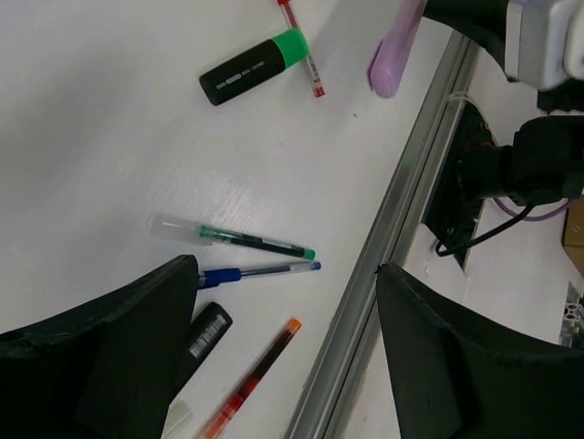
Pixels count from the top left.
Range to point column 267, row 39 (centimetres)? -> 33.9 centimeters.
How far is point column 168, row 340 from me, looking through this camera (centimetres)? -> 12.1 centimeters.
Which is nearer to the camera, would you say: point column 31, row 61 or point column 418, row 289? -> Point column 418, row 289.
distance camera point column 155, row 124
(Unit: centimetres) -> 27.8 centimeters.
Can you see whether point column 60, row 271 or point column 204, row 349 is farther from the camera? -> Point column 204, row 349.
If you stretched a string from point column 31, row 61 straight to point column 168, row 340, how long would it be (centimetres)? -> 20.3 centimeters.
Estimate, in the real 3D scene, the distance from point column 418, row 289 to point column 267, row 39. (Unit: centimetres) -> 29.1 centimeters.
